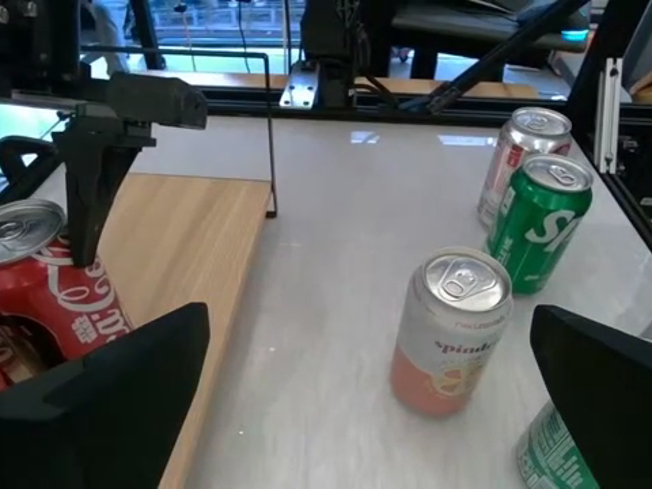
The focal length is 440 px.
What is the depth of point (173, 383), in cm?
8.8
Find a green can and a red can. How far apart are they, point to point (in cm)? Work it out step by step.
Green can: pixel (548, 196), depth: about 34.4 cm
Red can: pixel (53, 298), depth: about 22.6 cm
Offset in the image plane: about 32.5 cm
Depth offset = 34.4 - 22.6 = 11.8 cm
Distance = sqrt(offset in the image plane^2 + depth offset^2) = sqrt(32.5^2 + 11.8^2) = 34.6 cm
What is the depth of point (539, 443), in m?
0.28
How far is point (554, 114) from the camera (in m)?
0.43
